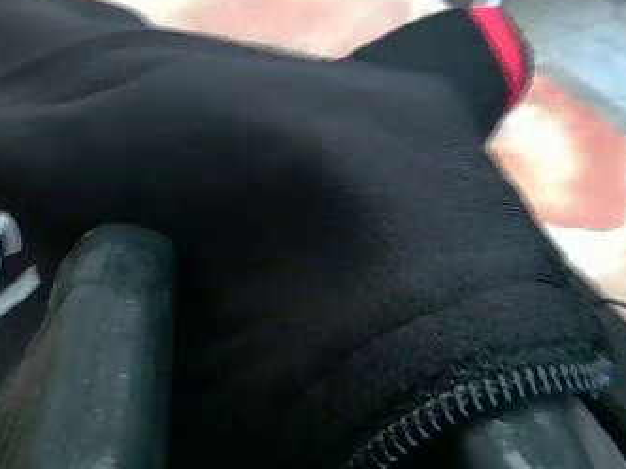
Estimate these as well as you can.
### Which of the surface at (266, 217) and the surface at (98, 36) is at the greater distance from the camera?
surface at (98, 36)

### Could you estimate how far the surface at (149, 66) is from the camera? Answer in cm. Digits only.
12.4

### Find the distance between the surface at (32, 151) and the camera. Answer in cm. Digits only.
11.8

